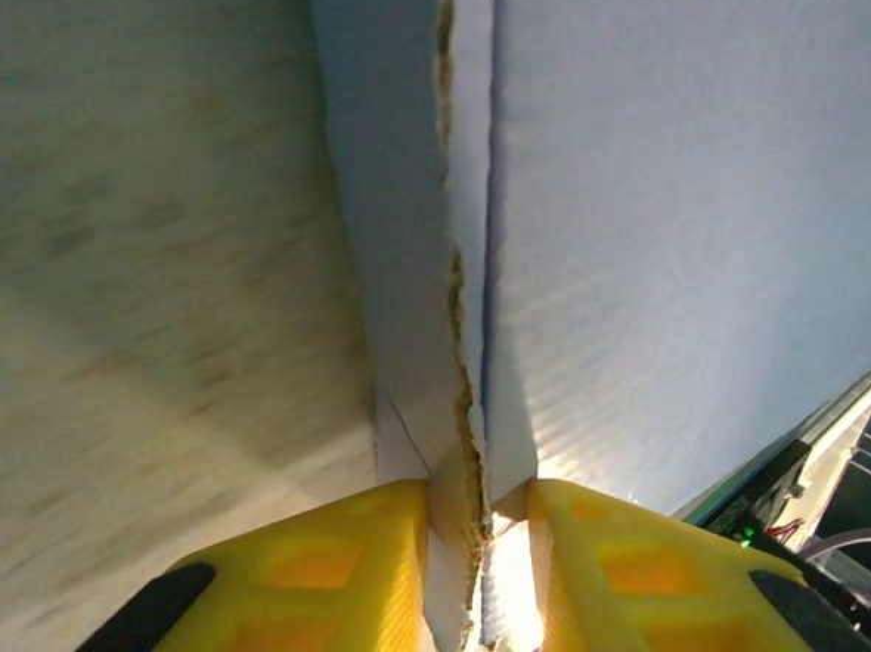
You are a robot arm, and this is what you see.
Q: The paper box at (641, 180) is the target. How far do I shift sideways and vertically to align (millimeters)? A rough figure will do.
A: 21 right, 52 up
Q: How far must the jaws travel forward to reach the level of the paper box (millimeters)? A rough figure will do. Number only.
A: 8
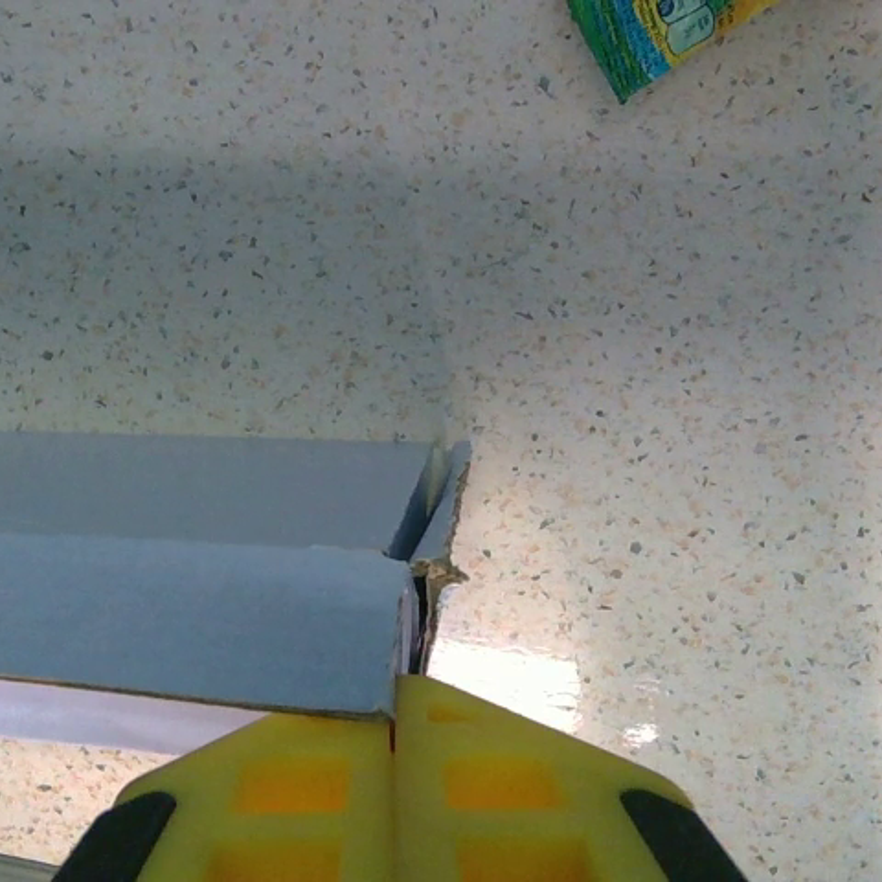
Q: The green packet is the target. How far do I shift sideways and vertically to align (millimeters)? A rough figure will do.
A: 64 right, 86 up
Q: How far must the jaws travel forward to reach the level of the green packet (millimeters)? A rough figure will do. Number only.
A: 148
